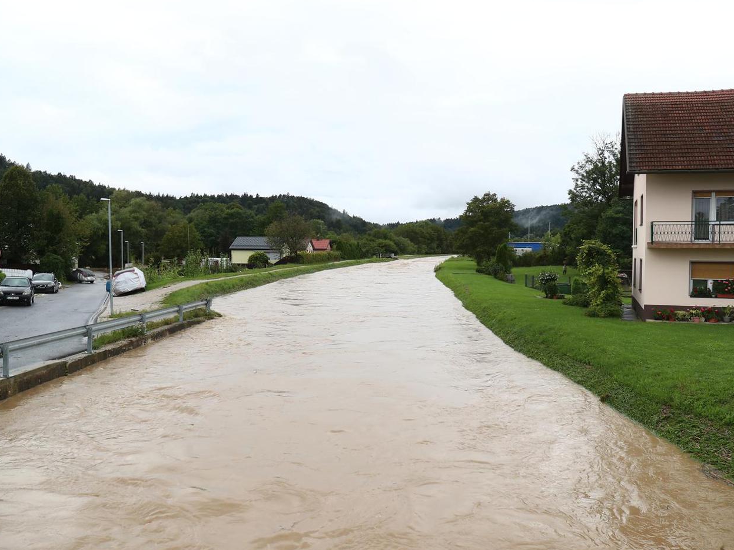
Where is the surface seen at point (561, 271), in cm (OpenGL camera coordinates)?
(1874, 33, -5857)

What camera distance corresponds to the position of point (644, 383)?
11.4 m

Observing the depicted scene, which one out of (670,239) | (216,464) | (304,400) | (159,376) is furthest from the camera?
(670,239)

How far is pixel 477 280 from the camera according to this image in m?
44.7

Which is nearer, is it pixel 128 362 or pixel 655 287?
pixel 128 362

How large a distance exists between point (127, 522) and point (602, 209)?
51364 millimetres

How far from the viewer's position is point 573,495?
7.31 m

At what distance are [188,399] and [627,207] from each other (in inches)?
1560

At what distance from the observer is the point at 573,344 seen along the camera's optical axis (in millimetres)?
15696

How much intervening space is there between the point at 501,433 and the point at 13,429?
7541 mm

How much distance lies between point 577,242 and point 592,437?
4449 centimetres

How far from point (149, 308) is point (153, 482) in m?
22.1

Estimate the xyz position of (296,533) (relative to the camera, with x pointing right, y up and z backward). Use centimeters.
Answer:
(-72, -265, -629)

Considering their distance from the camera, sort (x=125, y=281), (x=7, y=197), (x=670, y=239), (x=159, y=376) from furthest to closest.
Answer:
(x=7, y=197), (x=125, y=281), (x=670, y=239), (x=159, y=376)

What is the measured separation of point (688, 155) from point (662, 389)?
41.2 ft

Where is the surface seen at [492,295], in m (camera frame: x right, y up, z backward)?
(6.29, -1.03, -30.56)

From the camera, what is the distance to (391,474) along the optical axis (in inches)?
311

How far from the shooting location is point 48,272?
178 ft

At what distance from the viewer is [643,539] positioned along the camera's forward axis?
246 inches

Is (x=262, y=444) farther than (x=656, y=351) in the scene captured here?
No

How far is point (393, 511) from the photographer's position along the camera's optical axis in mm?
6816

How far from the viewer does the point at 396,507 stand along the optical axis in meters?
6.91

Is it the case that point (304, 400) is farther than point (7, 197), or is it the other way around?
point (7, 197)
